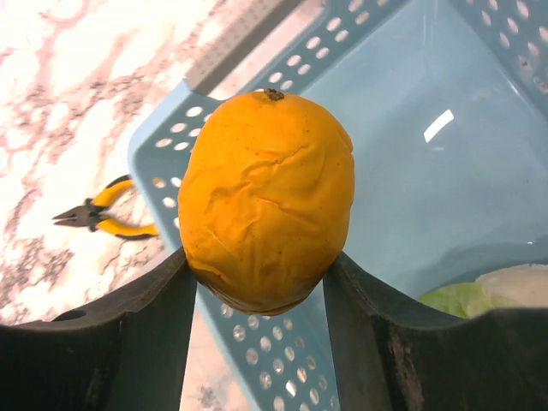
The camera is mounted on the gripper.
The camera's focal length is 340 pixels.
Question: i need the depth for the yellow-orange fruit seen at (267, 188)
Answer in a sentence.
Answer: In camera coordinates, the yellow-orange fruit seen at (267, 188) has a depth of 99 millimeters.

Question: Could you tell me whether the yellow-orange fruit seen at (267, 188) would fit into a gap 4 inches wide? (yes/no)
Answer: yes

